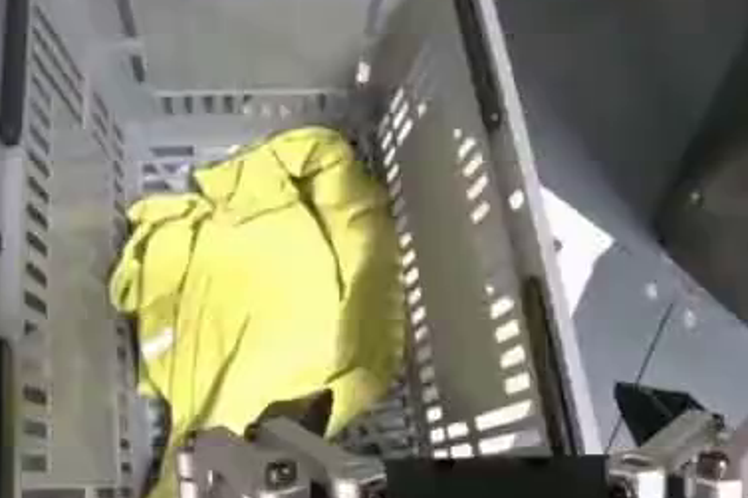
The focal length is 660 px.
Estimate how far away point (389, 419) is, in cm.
56.8
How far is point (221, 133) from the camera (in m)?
0.61
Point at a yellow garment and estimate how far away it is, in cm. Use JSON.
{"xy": [254, 278], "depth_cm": 52.2}
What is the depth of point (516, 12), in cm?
77.0
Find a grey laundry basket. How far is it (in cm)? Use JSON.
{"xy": [201, 18], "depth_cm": 49.7}
